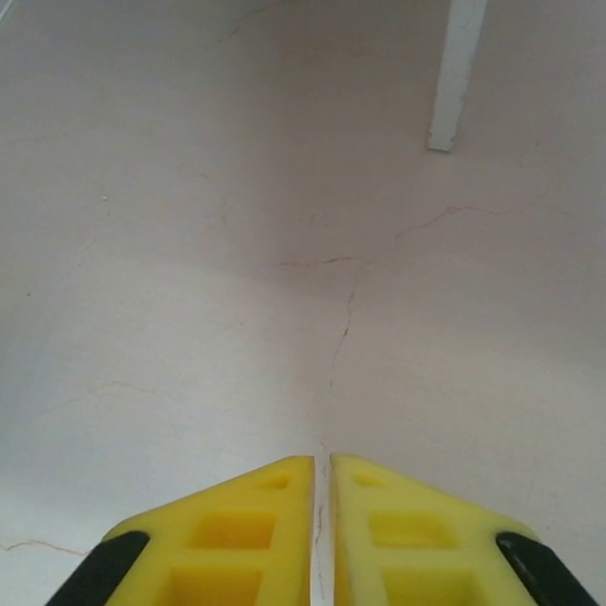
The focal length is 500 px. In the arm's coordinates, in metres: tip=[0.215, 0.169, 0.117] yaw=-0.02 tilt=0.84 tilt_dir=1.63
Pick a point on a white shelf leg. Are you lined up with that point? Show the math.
White shelf leg: pixel (455, 76)
Spot straight below the gripper: (344, 488)
Gap right in the picture: about 0.047 m
Gap up in the picture: about 0.150 m
Picture right, in the arm's axes = (cos(yaw), sin(yaw)) = (cos(-0.02), sin(-0.02)) = (1.000, -0.020)
Picture up, in the arm's axes = (-sin(yaw), cos(yaw)) = (0.020, 1.000)
Move = gap right * picture right + gap up * picture up = 0.047 * (1.000, -0.020) + 0.150 * (0.020, 1.000) = (0.050, 0.149) m
New position = tip + move = (0.215, 0.169) + (0.050, 0.149) = (0.265, 0.318) m
Length of the move = sqrt(0.050^2 + 0.149^2) = 0.157 m
Lined up (within 0.02 m)? 0.157 >= 0.02, so no
